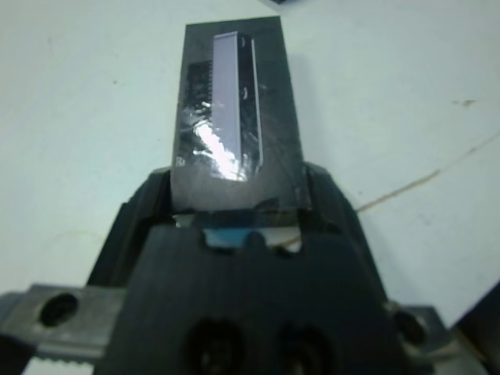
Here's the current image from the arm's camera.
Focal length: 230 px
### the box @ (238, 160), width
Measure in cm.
I'd say 5.3 centimeters.

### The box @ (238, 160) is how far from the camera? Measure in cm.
Its depth is about 9.4 centimeters.

